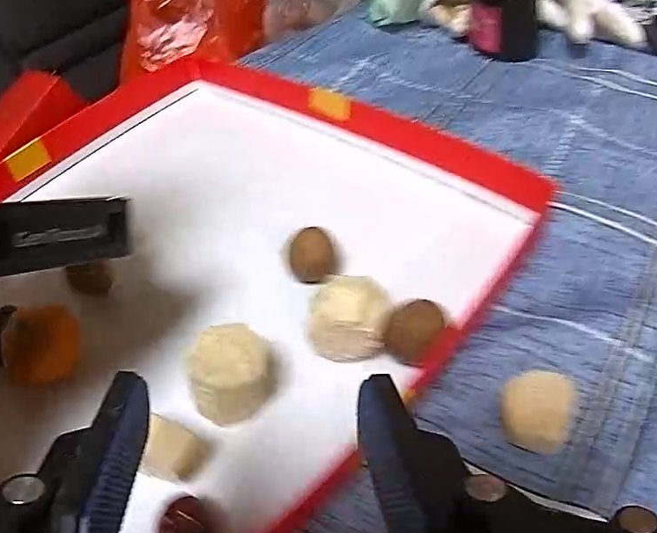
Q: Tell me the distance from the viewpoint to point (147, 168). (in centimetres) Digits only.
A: 30.3
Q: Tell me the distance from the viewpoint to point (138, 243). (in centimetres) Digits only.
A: 25.8
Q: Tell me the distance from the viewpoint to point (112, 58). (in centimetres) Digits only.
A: 105.1
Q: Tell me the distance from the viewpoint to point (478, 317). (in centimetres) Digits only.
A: 19.3
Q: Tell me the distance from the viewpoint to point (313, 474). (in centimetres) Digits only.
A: 17.1
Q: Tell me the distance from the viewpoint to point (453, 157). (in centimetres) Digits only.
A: 25.9
